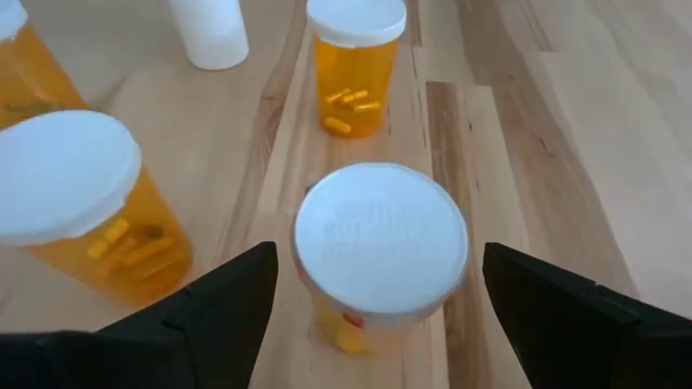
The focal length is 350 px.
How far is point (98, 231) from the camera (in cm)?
10.0
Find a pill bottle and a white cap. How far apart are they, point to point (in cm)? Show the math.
Pill bottle: pixel (88, 216), depth ≈ 9.5 cm
White cap: pixel (70, 156), depth ≈ 10.1 cm
Difference across the image ≈ 2.0 cm
Depth difference = 10.1 - 9.5 = 0.6 cm
Distance = √(difference across the image² + depth difference²) = √(2.0² + 0.6²) = 2.1 cm
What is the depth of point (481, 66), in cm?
24.8
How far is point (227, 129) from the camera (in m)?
0.201
